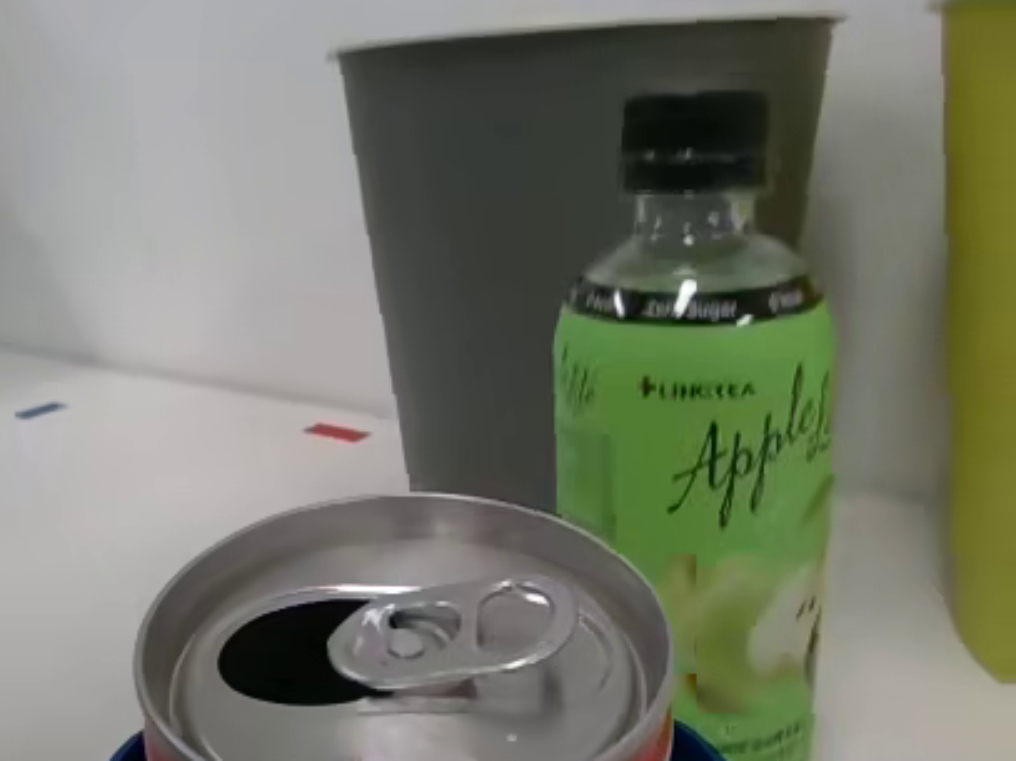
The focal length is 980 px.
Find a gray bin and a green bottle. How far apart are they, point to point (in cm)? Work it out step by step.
Gray bin: at (483, 245), depth ≈ 35.1 cm
Green bottle: at (695, 517), depth ≈ 20.8 cm
Offset in the image plane ≈ 8.7 cm
Depth offset = 35.1 - 20.8 = 14.3 cm
Straight-line distance = √(offset in the image plane² + depth offset²) = √(8.7² + 14.3²) = 16.7 cm
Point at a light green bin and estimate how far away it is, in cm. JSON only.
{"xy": [977, 345], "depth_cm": 32.2}
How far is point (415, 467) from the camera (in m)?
0.430
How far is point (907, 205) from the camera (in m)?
0.448
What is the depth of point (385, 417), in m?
0.665
